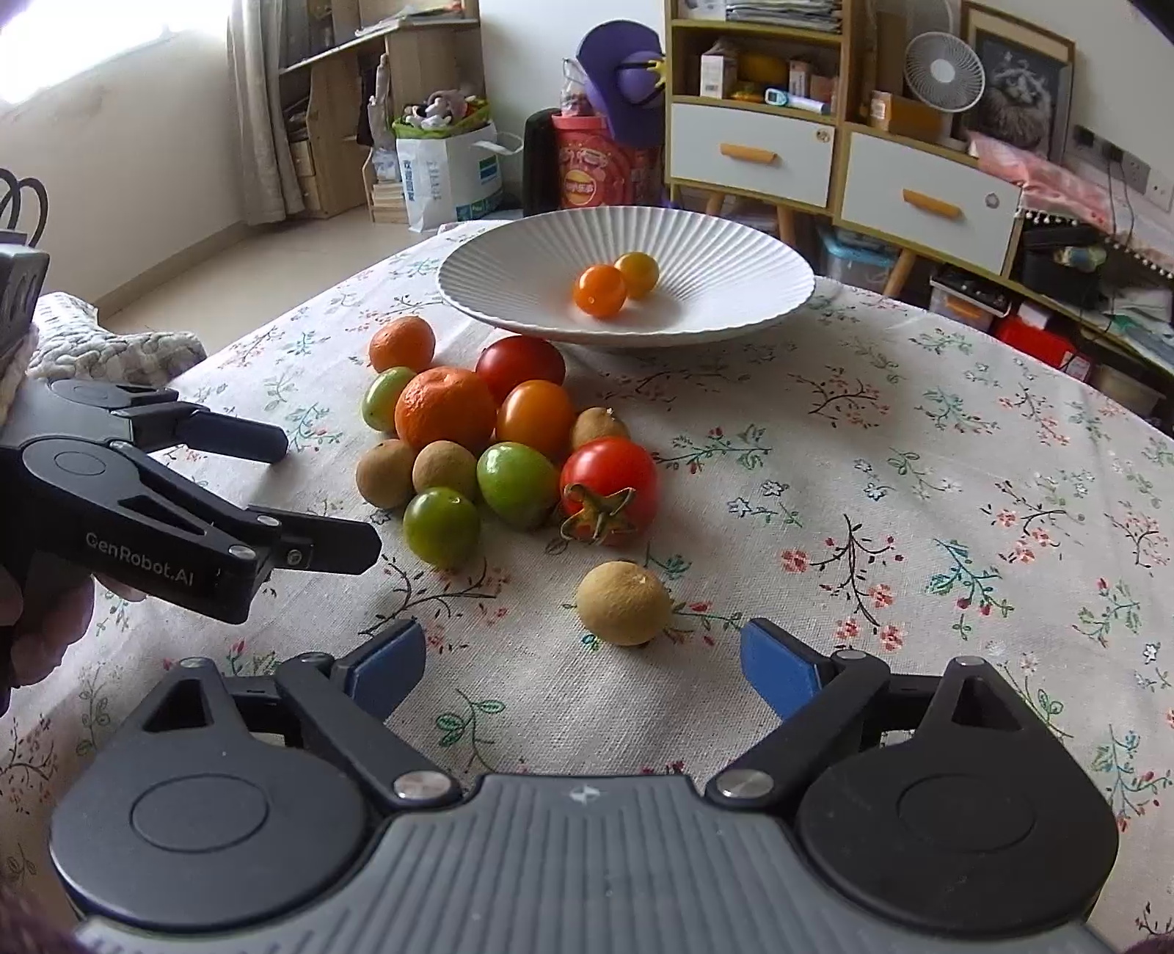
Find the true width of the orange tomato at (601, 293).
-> 0.028 m.
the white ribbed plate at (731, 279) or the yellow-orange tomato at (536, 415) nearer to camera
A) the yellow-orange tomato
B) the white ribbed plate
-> A
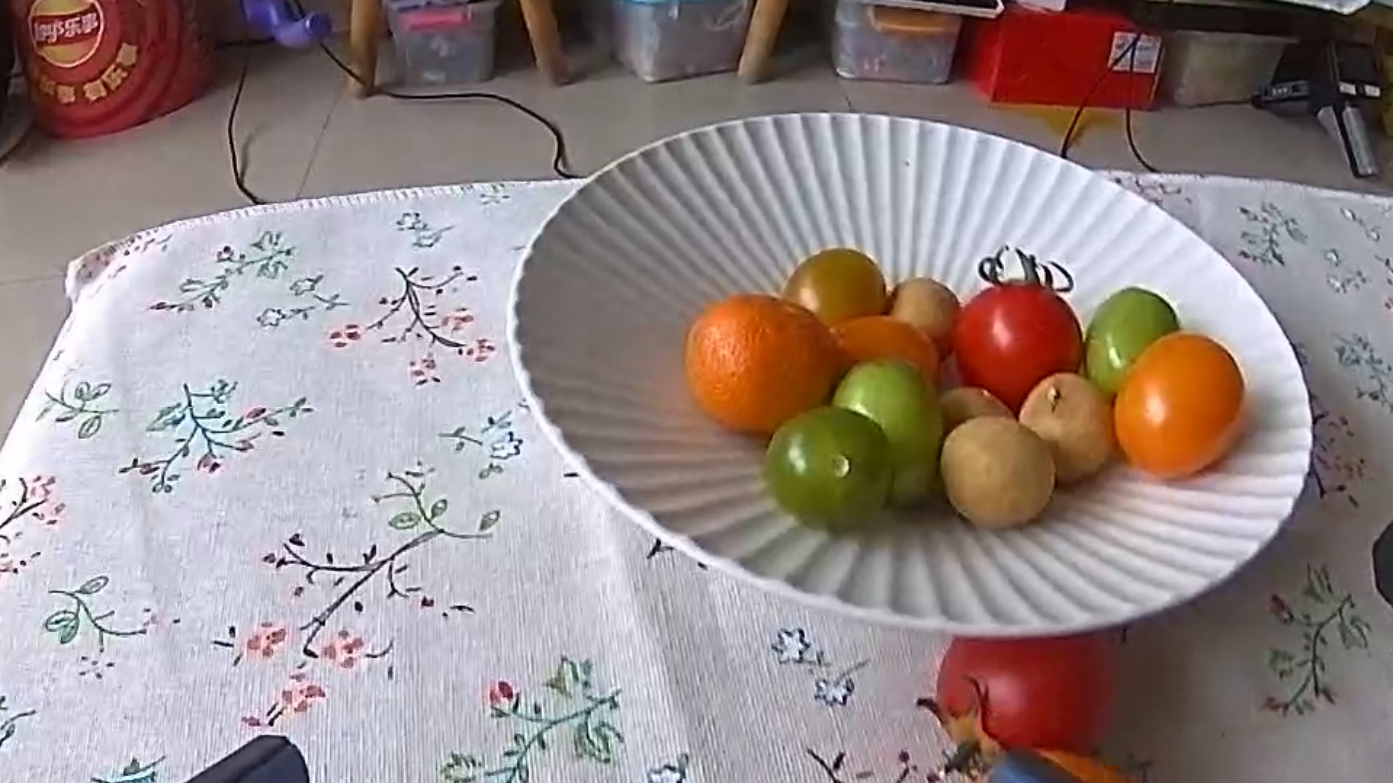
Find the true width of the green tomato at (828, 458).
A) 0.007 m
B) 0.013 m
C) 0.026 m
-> C
